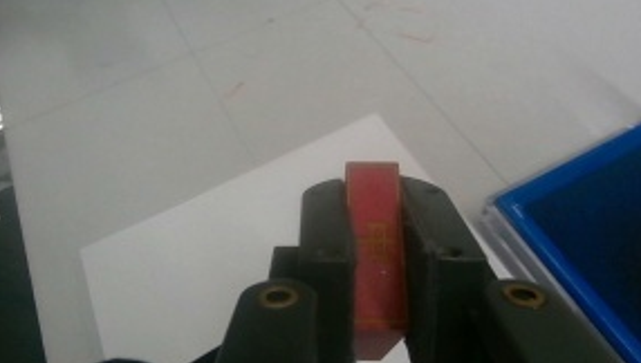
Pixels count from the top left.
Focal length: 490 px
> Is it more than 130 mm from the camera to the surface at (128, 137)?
Yep
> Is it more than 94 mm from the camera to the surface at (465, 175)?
Yep
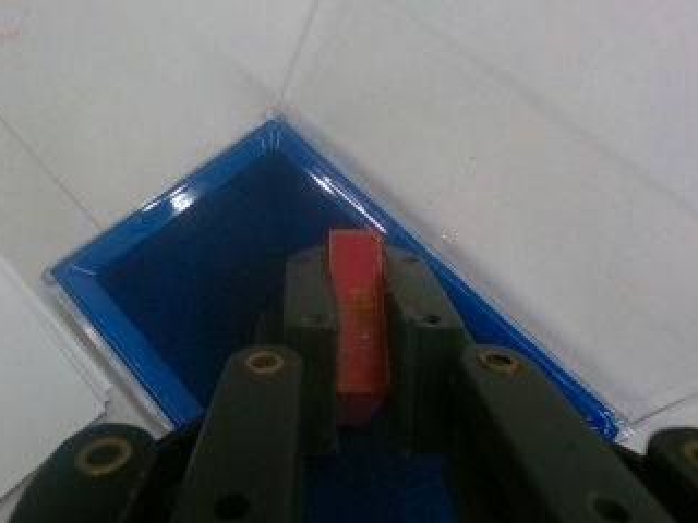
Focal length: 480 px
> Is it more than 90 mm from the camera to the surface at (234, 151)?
Yep
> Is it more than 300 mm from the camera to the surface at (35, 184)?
Nope
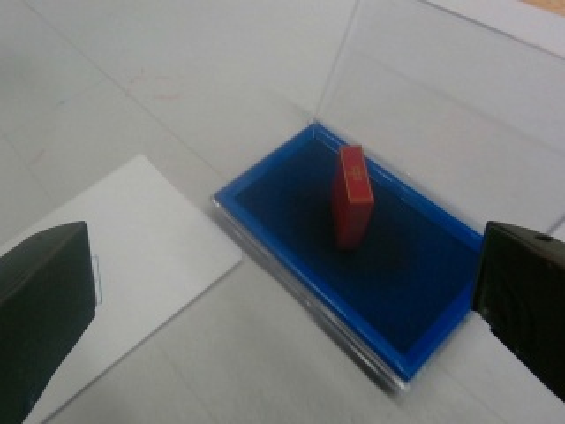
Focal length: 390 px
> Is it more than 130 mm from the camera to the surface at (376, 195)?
Yep
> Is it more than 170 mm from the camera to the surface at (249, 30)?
Yep
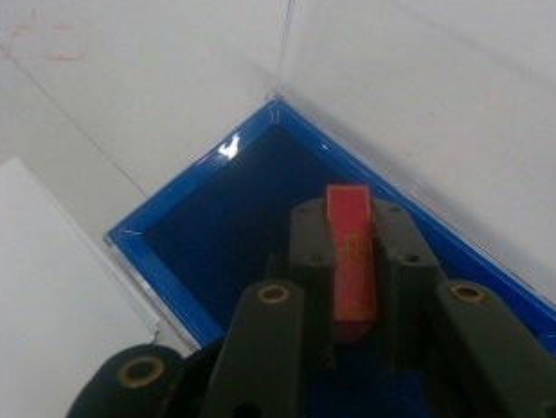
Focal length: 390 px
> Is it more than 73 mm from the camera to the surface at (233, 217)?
Yep
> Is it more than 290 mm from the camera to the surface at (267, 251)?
Nope
